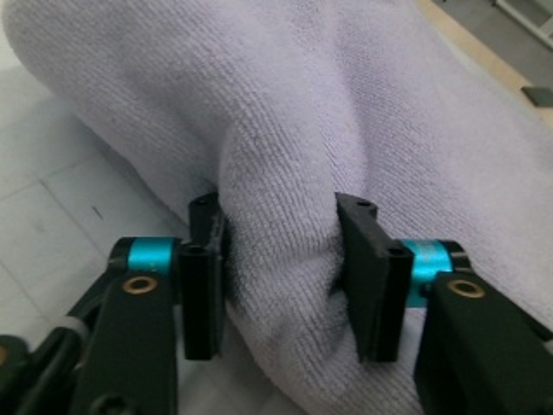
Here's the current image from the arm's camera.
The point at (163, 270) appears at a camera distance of 7 centimeters.
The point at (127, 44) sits 8 centimeters from the camera.
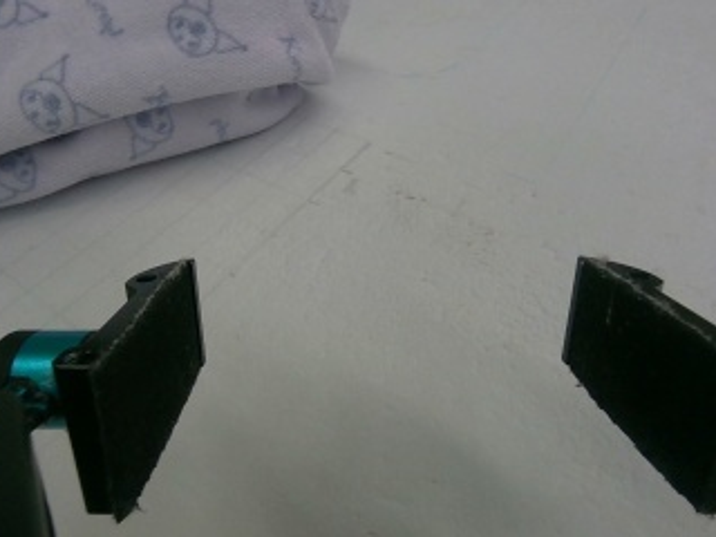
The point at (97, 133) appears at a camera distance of 20 centimeters.
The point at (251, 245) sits 19 centimeters from the camera.
